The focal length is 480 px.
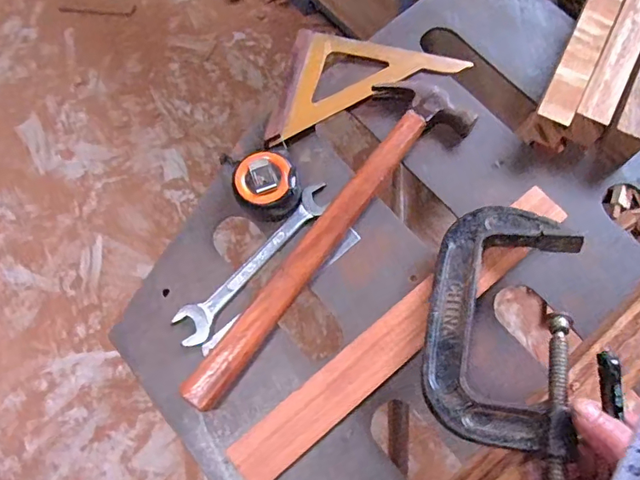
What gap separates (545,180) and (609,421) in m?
0.237

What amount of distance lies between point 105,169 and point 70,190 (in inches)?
4.17

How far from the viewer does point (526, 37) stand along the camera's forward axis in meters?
0.499

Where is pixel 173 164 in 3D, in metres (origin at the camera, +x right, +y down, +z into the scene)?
(-0.408, -0.211, 1.393)

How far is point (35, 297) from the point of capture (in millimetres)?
1321

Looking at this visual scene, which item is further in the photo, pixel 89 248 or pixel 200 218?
pixel 89 248

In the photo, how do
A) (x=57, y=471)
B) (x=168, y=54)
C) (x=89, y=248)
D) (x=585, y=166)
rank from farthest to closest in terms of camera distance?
(x=168, y=54)
(x=89, y=248)
(x=57, y=471)
(x=585, y=166)

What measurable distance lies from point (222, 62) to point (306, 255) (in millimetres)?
1221

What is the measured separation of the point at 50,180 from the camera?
1.402 meters

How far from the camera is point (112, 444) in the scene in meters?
1.188

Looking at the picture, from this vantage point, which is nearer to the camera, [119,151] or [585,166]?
[585,166]

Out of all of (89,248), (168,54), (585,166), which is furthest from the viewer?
(168,54)

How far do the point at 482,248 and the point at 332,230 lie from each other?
0.131m

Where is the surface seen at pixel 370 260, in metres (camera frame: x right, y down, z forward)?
(0.047, 0.019, 0.443)

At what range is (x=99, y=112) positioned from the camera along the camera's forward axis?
1458 mm

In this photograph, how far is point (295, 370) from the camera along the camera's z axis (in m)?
0.420

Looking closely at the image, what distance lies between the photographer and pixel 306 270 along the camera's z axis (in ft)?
1.392

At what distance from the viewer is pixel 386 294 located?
1.420ft

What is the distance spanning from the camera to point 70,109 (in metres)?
1.461

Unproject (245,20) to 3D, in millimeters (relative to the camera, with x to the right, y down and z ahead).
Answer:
(-228, -681, 1523)

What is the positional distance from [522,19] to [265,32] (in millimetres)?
1174

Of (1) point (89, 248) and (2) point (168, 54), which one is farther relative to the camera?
(2) point (168, 54)

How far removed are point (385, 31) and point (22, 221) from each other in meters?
1.225
